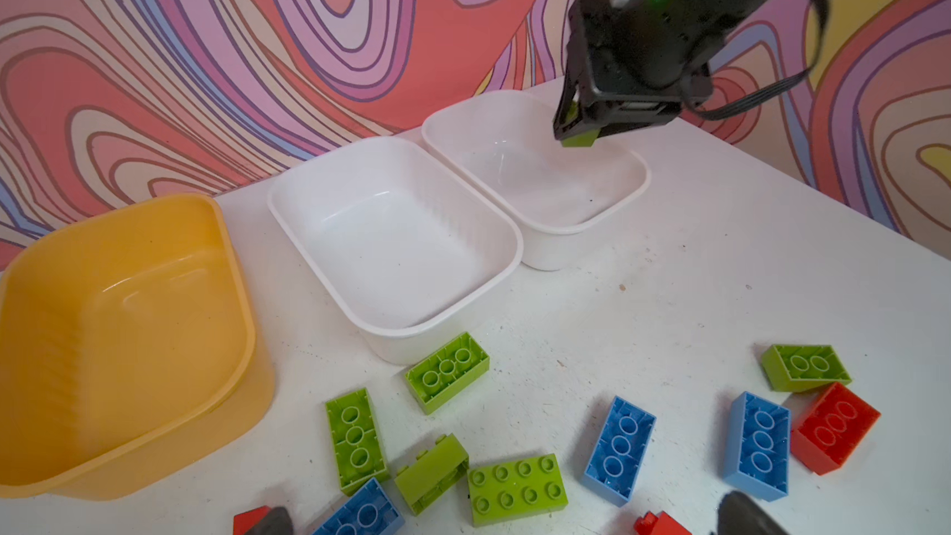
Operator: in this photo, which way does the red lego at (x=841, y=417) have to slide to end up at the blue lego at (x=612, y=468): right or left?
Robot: Left.
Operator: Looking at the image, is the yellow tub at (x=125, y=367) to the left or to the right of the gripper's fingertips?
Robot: Left.
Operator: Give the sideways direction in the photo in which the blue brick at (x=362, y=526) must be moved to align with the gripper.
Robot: Right.
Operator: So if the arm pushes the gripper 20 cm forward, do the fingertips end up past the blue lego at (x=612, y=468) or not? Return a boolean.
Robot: True
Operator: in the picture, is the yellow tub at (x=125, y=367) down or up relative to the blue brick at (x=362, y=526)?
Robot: Up.
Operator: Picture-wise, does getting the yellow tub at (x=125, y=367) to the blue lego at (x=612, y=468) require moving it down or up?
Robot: Down.
